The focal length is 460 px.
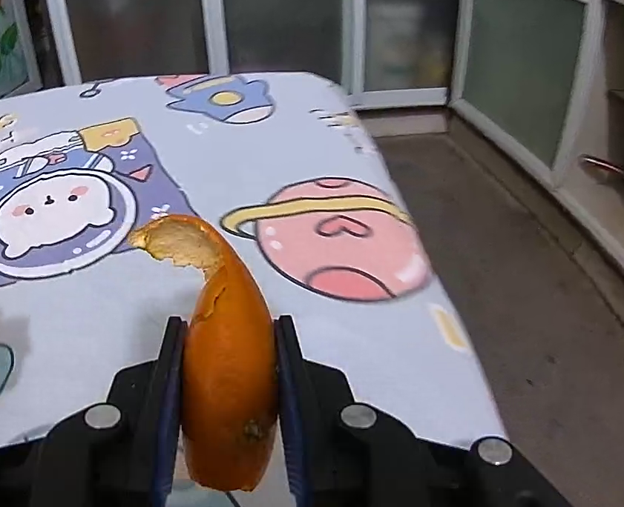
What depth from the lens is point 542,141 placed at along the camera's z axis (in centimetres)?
121.4

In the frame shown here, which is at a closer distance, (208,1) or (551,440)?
(551,440)

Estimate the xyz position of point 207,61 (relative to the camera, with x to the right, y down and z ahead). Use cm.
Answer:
(-31.8, -60.6, 132.4)

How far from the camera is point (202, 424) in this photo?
0.10 metres

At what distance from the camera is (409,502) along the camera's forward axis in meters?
0.06

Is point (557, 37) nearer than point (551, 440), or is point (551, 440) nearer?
point (551, 440)

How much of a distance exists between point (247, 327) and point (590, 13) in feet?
3.96

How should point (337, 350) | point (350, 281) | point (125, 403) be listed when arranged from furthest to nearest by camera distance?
point (350, 281) → point (337, 350) → point (125, 403)

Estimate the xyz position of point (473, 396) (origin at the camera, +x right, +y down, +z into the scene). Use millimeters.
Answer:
(105, 91, 270)

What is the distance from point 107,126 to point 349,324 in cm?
39.7

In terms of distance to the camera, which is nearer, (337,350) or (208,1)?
(337,350)

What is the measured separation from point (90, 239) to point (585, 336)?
1.09m

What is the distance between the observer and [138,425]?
80 millimetres

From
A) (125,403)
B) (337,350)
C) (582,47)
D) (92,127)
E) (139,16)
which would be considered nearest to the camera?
(125,403)

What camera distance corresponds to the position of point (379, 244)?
1.188 ft

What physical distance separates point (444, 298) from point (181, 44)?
1253 mm

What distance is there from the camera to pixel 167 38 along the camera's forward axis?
124.0cm

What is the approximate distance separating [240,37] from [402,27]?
577mm

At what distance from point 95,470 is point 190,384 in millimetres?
37

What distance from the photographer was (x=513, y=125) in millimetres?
1324

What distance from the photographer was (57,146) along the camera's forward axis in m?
0.47

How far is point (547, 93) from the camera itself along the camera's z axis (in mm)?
1129

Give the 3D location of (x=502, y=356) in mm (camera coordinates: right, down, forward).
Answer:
(430, 232, 937)
